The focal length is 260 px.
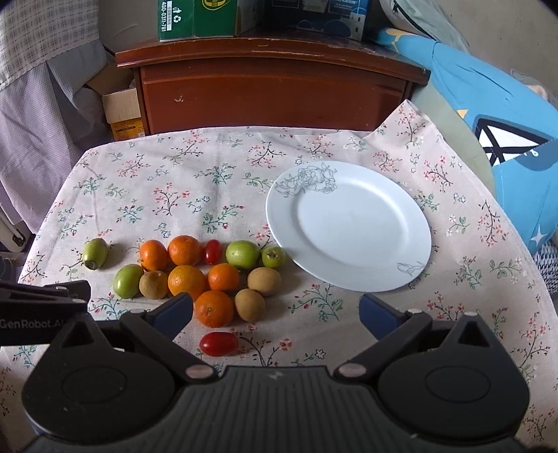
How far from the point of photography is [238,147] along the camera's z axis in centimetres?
37.2

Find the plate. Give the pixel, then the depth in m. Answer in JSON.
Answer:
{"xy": [414, 254], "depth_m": 0.266}

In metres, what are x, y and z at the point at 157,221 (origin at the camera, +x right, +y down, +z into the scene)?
(-0.139, -0.016, 0.284)

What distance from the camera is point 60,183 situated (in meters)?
0.448

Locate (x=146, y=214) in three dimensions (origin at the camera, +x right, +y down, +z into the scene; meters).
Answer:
(-0.158, -0.025, 0.289)

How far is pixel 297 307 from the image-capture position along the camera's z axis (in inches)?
9.10

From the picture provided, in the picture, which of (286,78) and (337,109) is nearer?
(286,78)

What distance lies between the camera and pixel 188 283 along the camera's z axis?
0.211 meters

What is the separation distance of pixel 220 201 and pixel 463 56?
41.2 centimetres

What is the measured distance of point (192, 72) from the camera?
0.317 meters

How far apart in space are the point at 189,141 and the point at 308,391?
406 millimetres

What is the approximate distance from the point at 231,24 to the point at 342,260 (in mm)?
332

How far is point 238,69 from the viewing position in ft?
1.059

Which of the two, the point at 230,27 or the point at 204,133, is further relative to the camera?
the point at 204,133

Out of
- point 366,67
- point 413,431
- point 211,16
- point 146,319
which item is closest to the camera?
point 413,431

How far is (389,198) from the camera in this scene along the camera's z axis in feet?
1.072

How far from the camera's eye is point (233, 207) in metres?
0.305

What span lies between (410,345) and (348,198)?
0.912 feet
